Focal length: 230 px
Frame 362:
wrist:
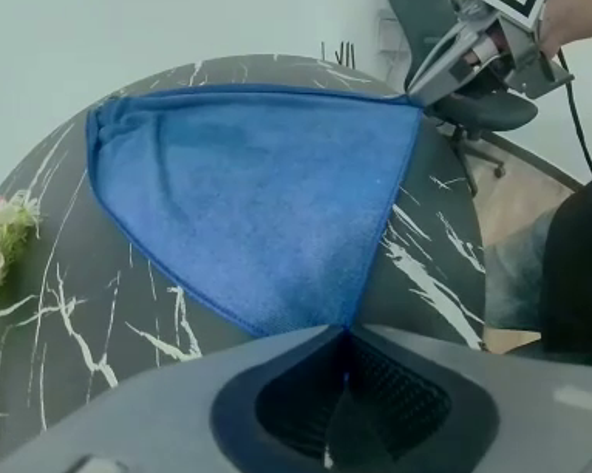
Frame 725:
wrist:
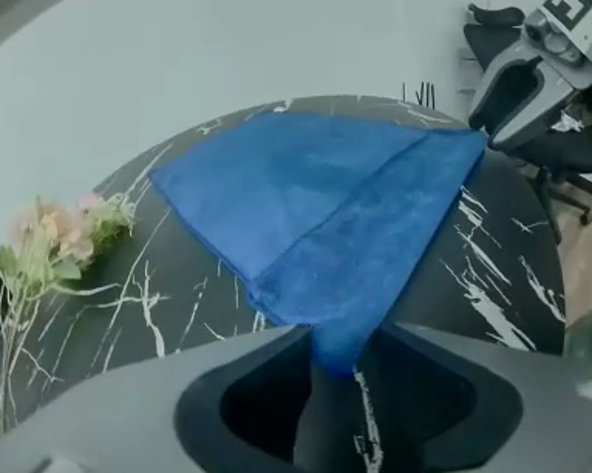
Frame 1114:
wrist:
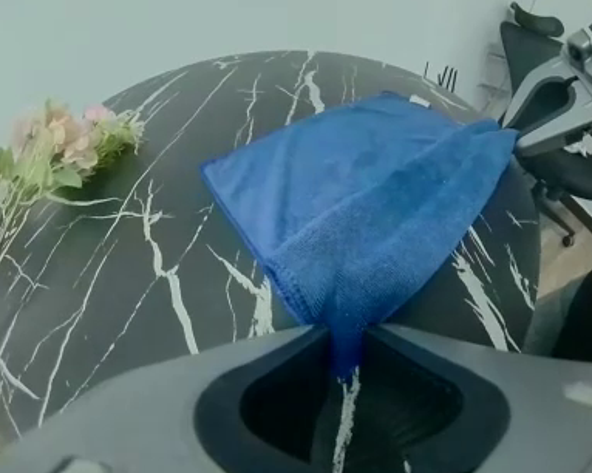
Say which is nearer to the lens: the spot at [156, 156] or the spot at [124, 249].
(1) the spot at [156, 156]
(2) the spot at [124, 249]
2
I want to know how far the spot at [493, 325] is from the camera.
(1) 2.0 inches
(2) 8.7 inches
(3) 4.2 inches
3
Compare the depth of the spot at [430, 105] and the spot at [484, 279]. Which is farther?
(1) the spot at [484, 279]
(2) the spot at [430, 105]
2
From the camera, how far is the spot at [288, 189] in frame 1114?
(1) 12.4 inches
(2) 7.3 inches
2
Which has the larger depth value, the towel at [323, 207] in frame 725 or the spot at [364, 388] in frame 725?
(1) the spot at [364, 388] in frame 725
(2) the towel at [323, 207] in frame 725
2
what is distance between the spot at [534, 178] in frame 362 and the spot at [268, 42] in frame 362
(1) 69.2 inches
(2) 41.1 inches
1
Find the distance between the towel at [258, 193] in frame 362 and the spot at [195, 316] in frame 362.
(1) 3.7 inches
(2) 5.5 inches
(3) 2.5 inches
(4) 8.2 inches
1
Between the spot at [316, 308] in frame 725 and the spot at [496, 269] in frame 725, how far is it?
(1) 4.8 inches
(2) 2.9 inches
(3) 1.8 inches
1
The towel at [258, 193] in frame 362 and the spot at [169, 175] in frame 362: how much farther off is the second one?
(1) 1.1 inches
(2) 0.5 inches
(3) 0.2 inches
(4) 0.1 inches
1
